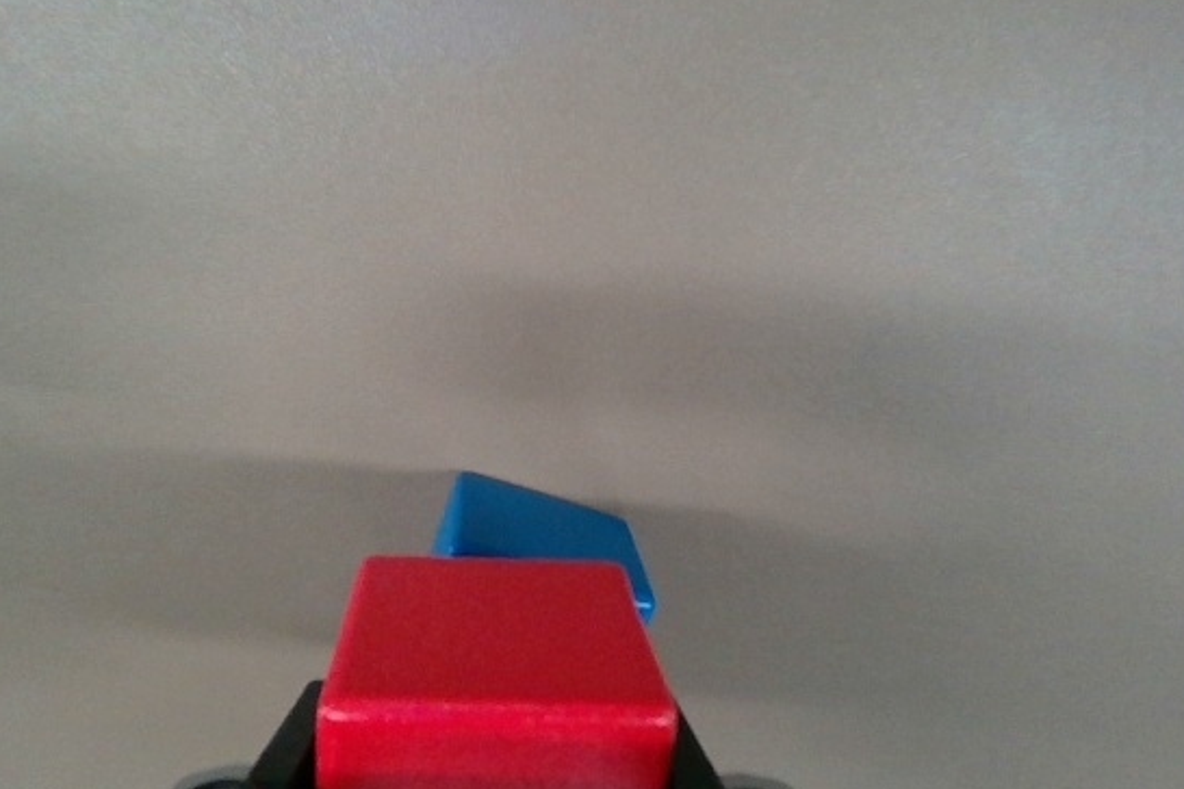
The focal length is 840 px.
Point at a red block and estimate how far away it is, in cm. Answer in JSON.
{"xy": [497, 718], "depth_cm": 11.3}
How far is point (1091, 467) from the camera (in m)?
0.235
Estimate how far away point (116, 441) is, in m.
0.218
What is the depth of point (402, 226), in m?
0.207
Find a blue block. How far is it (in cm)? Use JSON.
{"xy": [493, 519], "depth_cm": 20.5}
